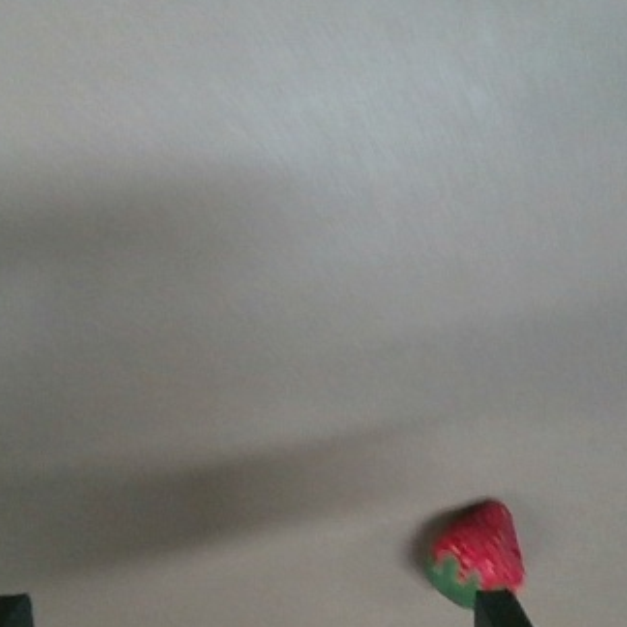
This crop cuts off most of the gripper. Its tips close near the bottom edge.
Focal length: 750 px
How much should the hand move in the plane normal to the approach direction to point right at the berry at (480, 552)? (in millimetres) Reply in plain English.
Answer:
To center the berry at (480, 552) on the tool axis, the gripper moves 71 millimetres right and 25 millimetres down.
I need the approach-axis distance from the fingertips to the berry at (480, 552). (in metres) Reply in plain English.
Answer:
For the fingertips to be even with the berry at (480, 552), the arm must advance 0.085 metres.
